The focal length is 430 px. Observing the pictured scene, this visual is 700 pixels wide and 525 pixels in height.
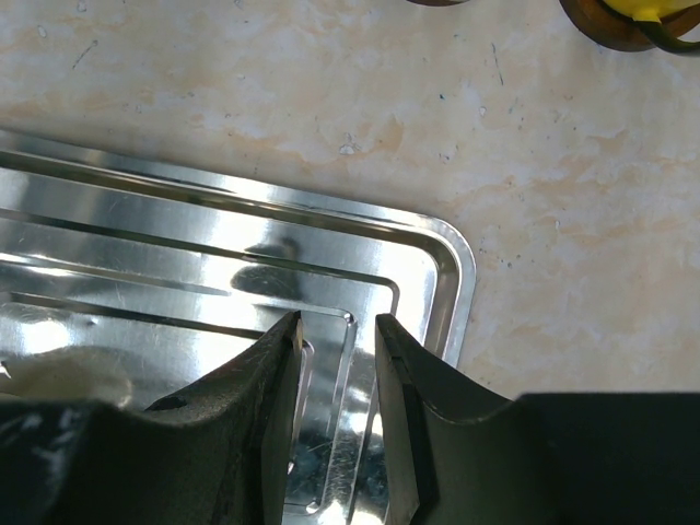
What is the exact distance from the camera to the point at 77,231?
228 millimetres

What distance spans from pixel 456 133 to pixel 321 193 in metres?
0.087

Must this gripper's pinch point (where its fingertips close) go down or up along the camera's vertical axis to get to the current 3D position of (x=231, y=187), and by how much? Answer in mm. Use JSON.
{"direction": "up", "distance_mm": 62}

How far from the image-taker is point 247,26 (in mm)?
229

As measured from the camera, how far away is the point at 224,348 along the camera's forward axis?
246mm

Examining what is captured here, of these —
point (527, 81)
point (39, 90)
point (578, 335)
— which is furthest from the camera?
point (578, 335)

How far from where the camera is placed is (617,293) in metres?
0.276

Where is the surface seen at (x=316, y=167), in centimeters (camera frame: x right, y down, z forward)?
(-1.9, -5.5, 24.2)

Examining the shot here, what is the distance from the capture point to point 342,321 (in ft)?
0.831

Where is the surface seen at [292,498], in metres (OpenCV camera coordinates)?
(-0.035, 0.142, 0.261)

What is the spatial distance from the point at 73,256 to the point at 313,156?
0.141 meters

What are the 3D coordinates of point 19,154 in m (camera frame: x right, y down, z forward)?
(-0.167, -0.056, 0.213)

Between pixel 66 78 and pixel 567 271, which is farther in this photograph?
pixel 567 271

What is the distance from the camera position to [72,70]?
0.723 ft

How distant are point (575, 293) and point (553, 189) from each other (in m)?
0.068

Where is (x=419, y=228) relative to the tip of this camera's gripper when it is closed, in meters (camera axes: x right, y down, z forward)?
(0.043, -0.042, 0.096)

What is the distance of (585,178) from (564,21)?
0.094 metres

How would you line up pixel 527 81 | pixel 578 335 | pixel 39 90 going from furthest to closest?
pixel 578 335, pixel 527 81, pixel 39 90

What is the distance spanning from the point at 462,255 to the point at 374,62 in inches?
4.71

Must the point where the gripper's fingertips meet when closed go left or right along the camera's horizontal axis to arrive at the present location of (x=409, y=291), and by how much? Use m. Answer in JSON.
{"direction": "right", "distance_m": 0.039}

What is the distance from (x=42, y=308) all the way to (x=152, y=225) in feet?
0.246

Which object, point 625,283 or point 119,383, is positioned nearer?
point 119,383

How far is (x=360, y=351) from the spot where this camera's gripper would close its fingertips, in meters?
0.113

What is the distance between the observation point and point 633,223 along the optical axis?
0.272 metres

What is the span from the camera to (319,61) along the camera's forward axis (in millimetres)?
236

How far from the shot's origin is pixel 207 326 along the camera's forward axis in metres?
0.243

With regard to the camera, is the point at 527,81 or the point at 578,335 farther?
the point at 578,335
